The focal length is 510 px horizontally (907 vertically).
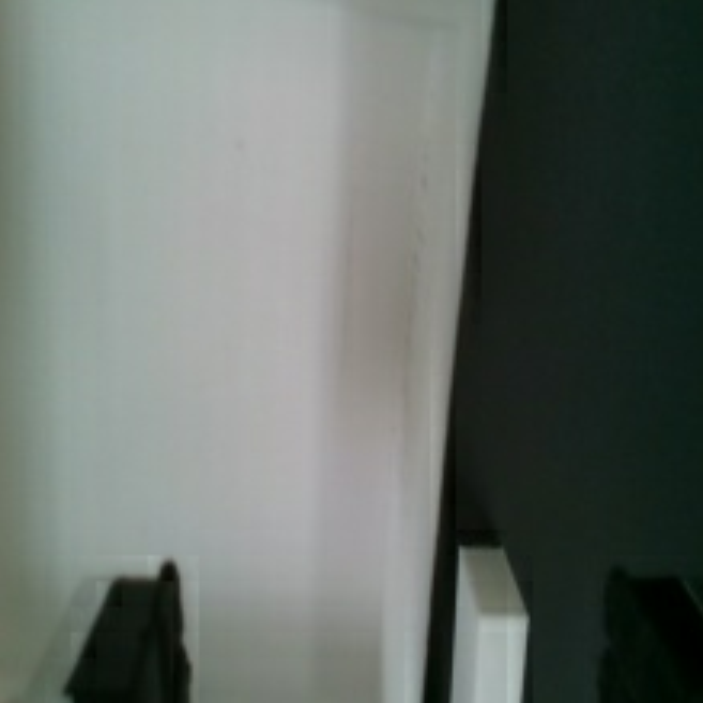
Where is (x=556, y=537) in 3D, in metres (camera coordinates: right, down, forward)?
(0.095, 0.049, 0.235)

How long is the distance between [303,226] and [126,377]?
0.268 feet

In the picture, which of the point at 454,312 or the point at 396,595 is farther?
the point at 396,595

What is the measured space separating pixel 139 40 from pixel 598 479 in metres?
0.219

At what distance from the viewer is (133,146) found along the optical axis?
0.196m

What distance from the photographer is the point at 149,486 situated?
22.1cm

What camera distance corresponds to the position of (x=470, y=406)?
0.221 meters

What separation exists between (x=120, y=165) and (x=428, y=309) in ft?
0.413

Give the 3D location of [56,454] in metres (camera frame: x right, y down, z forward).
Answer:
(-0.124, 0.024, 0.216)

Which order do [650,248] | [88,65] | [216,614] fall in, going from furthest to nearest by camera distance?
[216,614]
[650,248]
[88,65]

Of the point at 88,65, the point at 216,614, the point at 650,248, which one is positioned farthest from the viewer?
the point at 216,614

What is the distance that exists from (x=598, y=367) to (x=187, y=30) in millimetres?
186

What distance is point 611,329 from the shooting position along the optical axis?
0.218m

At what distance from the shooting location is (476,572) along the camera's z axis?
0.220 metres

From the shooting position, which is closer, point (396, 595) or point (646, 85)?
point (646, 85)

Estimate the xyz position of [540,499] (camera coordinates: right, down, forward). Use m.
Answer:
(0.086, 0.038, 0.231)

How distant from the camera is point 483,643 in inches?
8.22

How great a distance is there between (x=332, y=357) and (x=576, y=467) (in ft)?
0.375

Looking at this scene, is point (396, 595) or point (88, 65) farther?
point (396, 595)

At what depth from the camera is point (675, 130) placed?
8.04 inches

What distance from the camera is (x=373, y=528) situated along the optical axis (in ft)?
0.755

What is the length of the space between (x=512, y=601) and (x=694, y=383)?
0.101 m

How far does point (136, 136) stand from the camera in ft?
0.640
